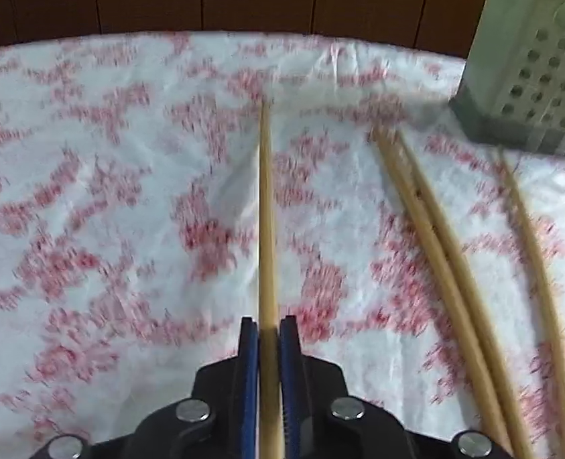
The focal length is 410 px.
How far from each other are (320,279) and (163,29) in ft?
4.517

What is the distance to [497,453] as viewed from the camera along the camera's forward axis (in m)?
0.062

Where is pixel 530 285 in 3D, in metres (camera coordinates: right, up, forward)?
(0.124, -0.028, 0.178)

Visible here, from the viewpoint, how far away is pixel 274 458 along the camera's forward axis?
0.335 ft

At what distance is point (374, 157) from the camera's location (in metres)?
0.230

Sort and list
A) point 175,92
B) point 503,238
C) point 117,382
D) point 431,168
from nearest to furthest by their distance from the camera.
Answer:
point 117,382
point 503,238
point 431,168
point 175,92

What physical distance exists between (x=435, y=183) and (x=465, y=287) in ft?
0.235

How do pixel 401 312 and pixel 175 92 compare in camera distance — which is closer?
pixel 401 312

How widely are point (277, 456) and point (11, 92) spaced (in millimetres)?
312

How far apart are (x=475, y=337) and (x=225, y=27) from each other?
1.369 meters

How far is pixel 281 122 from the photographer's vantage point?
0.245 metres

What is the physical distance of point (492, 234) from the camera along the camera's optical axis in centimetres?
19.8

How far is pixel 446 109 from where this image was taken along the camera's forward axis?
0.910 feet

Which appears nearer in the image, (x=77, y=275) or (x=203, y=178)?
(x=77, y=275)

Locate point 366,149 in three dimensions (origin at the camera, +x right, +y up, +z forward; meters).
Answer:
(0.049, 0.047, 0.235)

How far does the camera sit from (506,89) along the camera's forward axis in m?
0.221

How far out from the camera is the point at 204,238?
18.1 centimetres
